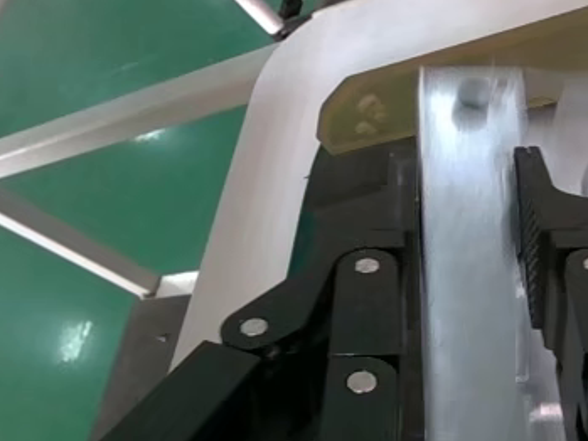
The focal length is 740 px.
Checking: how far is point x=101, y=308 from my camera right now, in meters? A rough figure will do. The depth is 1.18 m.
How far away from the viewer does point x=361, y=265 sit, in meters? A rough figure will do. That's 0.12 m.
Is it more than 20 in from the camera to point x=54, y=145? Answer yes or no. yes
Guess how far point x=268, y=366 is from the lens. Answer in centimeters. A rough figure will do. Its depth is about 11 cm.
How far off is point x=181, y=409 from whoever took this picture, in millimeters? I'd estimate 98 mm.
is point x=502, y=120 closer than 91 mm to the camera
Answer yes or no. no
